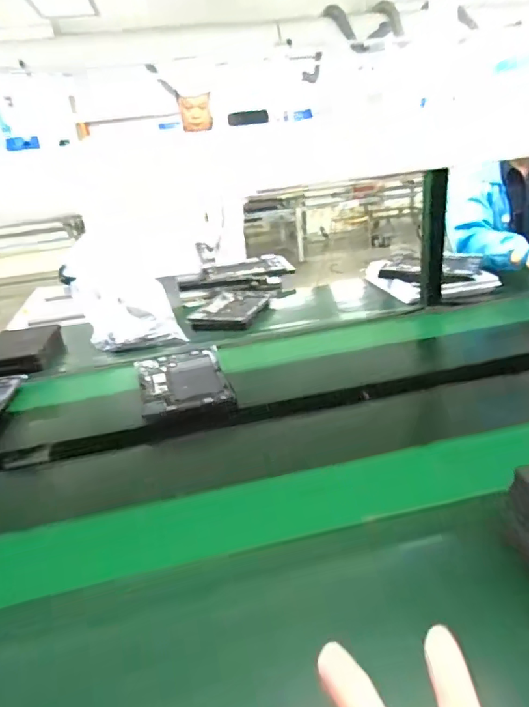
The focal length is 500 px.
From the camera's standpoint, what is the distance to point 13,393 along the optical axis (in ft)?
3.39

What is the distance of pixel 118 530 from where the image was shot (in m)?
0.85

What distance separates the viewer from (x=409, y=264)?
5.029 ft

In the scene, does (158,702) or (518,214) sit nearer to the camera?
(158,702)

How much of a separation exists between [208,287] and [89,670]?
1.16 metres

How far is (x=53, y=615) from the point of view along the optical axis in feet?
2.71

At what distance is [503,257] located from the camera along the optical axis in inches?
53.42

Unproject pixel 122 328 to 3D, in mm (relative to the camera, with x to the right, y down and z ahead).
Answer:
(-354, -62, 1241)

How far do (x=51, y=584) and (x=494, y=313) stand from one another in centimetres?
105.5

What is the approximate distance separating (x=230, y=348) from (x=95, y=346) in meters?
0.35

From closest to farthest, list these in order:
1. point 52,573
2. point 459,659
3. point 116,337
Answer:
point 459,659 < point 52,573 < point 116,337

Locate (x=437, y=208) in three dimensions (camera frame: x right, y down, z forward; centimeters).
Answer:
(41.1, -34.3, 118.6)

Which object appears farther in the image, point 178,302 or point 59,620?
point 178,302

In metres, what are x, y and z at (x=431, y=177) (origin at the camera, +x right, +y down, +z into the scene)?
(0.381, -0.401, 1.142)

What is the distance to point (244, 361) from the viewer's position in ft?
3.42

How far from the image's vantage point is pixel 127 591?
85.6cm

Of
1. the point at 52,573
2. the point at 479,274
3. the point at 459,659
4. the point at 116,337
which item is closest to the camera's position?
the point at 459,659

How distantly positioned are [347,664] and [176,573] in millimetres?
742

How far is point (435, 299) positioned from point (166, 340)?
69.1cm

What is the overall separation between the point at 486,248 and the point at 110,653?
1.31 metres

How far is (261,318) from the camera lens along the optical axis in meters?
1.43

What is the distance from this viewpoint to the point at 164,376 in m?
1.02

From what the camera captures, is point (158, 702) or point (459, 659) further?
point (158, 702)
